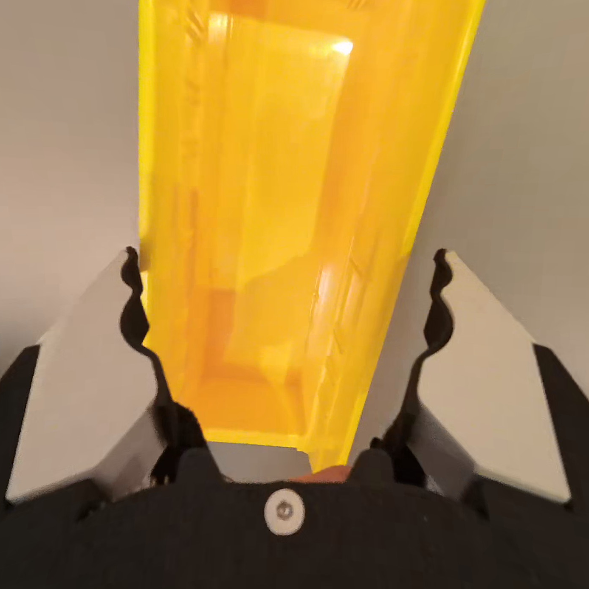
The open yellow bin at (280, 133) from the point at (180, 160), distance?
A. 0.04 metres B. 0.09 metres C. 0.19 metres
B
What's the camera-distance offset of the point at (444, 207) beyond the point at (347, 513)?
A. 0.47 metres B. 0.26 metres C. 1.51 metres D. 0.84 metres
B
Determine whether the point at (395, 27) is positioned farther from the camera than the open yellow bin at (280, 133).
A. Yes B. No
B
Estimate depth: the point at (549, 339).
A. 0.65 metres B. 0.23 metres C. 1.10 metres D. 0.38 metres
D
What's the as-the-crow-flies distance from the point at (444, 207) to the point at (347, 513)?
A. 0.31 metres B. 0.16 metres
A
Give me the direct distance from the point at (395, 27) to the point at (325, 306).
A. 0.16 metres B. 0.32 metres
A
